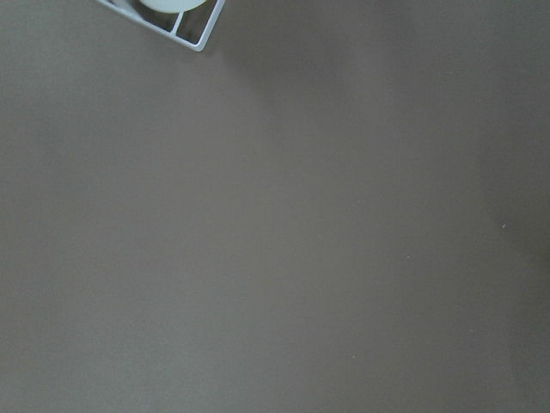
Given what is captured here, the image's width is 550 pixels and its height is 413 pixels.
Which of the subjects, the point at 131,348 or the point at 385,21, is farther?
the point at 131,348

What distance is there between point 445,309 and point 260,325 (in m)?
0.173

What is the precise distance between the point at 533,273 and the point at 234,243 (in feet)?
0.907

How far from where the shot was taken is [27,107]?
377 millimetres

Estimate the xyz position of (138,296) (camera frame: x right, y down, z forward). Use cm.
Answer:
(-13.1, 8.4, 38.3)

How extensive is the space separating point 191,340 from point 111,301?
85 mm

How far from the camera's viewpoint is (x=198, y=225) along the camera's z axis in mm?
376

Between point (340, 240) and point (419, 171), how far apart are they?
0.095 m

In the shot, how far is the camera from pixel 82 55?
1.221ft

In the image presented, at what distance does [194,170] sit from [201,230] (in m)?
0.056

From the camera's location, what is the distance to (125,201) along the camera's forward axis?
37.8 cm

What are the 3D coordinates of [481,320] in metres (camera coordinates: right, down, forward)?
(0.191, 0.103, 0.370)

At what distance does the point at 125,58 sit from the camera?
0.371 metres

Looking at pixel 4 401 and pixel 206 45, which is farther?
pixel 4 401

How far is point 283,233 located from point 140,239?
0.136 m

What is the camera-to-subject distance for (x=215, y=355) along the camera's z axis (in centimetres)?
38.3

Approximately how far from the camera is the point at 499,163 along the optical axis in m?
0.361

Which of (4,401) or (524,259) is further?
(4,401)

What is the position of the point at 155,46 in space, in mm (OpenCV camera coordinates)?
(-111, -150, 369)

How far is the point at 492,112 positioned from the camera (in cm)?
35.9

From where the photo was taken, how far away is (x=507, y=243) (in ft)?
1.197
